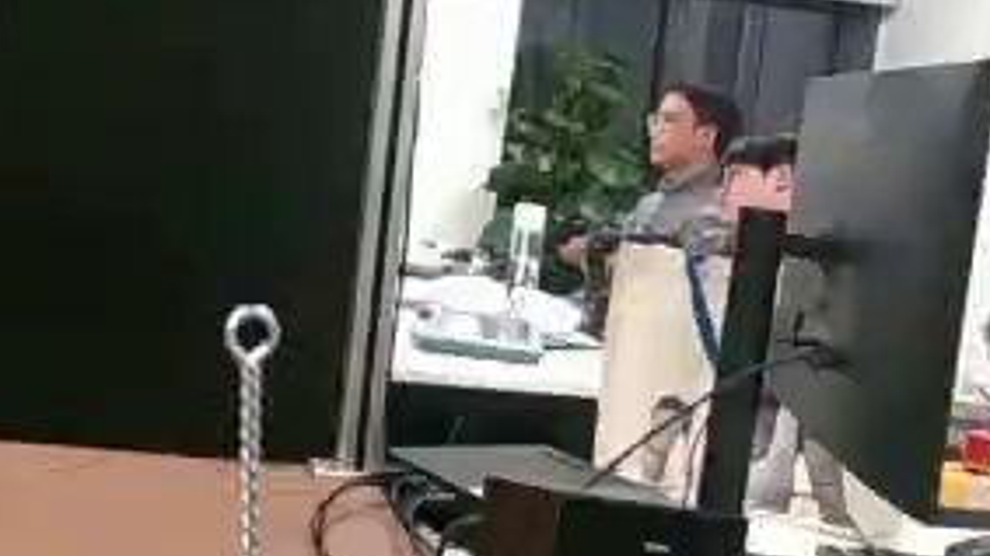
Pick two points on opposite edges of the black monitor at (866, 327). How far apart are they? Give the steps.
True span ≈ 31.5 cm
Endpoints: (846, 470), (904, 72)
Apparent span = √((904 − 846)² + (470 − 72)²) = 402 px
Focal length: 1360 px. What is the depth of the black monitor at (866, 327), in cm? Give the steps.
Depth = focal length × true span ÷ apparent span = 1360 × 31.5 ÷ 402 = 106.6 cm
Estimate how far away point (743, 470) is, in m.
1.177
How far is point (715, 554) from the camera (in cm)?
104.2
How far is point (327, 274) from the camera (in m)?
1.370
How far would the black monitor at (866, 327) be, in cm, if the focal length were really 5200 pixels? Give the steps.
Depth = focal length × true span ÷ apparent span = 5200 × 31.5 ÷ 402 = 407.5 cm
